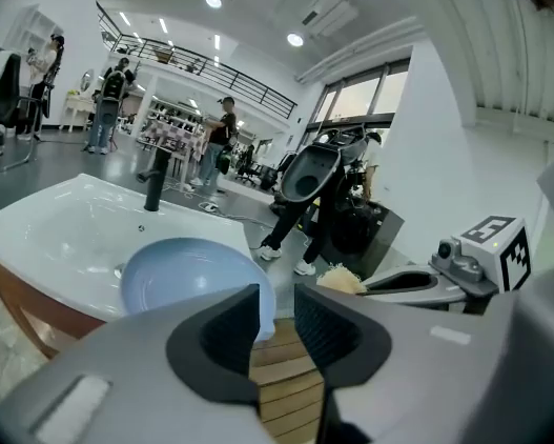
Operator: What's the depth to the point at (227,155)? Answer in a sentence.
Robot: Seen from the camera, the point at (227,155) lies at a depth of 223 cm.
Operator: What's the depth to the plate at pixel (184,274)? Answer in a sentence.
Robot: Seen from the camera, the plate at pixel (184,274) lies at a depth of 26 cm.
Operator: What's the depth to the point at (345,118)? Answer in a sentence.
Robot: Seen from the camera, the point at (345,118) lies at a depth of 336 cm.
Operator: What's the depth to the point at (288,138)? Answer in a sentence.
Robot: Seen from the camera, the point at (288,138) lies at a depth of 515 cm.
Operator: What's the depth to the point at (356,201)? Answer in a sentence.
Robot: Seen from the camera, the point at (356,201) lies at a depth of 163 cm.
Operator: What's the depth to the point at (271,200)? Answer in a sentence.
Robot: Seen from the camera, the point at (271,200) lies at a depth of 347 cm.
